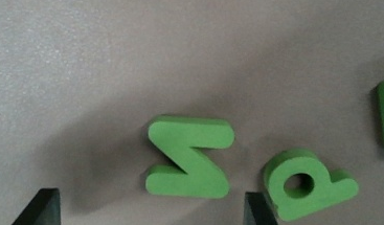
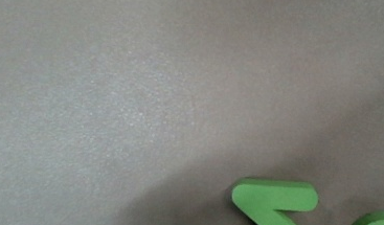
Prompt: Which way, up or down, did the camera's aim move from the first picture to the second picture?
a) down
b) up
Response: b) up

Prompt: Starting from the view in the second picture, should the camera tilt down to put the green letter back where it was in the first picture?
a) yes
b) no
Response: a) yes

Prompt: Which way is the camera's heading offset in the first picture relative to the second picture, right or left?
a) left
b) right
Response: b) right

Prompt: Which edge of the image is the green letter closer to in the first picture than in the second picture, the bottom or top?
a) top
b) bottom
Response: a) top

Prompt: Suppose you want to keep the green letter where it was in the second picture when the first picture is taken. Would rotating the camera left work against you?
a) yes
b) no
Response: b) no

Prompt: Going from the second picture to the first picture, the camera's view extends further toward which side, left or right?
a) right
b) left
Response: a) right

